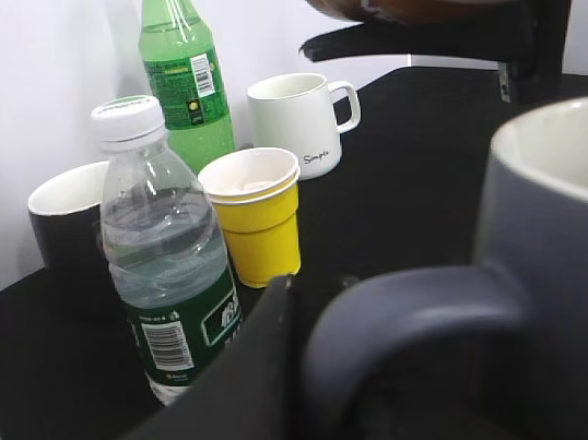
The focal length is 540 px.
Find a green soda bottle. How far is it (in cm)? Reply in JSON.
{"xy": [183, 52], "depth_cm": 42.8}
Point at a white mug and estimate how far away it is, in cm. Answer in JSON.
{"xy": [296, 123], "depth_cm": 51.1}
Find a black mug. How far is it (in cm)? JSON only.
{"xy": [67, 224], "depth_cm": 35.4}
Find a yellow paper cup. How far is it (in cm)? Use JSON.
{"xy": [256, 214], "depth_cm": 35.3}
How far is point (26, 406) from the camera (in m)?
0.313
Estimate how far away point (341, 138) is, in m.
0.602
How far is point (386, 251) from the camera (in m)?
0.396
